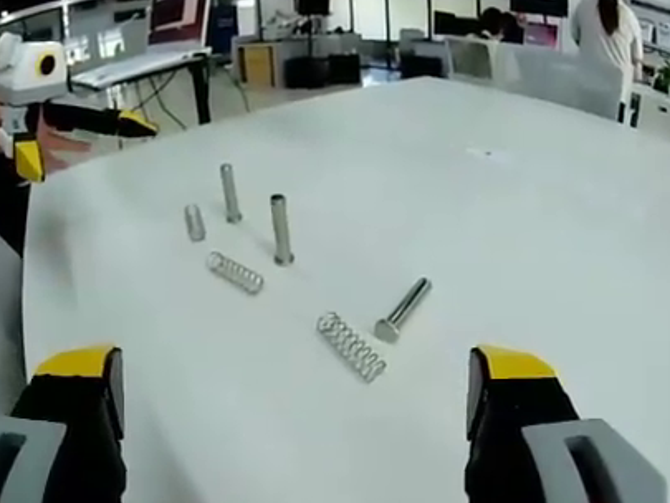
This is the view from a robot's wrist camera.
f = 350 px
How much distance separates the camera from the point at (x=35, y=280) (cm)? approximately 24.4cm
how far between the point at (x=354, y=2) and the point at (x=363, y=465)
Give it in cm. approximately 617.5cm
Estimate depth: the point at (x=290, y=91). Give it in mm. approximately 4389mm
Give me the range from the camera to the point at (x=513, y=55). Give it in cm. approximately 89.3cm
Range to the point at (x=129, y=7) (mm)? approximately 3624mm
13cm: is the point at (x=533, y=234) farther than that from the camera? yes
